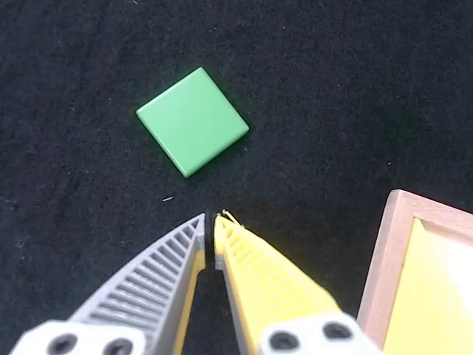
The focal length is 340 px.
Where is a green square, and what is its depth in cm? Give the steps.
Pixel: (192, 122)
Edges: (168, 89), (218, 154)
Apparent size = √((218 - 168)² + (154 - 89)²) = 82 px
Real size ≈ 3.5 cm
Distance from the camera = focal length × real size / apparent size = 340 × 3.5 / 82 = 14.5 cm
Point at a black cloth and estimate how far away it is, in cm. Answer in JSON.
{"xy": [89, 59], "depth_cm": 14.9}
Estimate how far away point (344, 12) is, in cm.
16.5
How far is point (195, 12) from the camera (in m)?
0.157
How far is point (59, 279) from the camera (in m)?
0.138
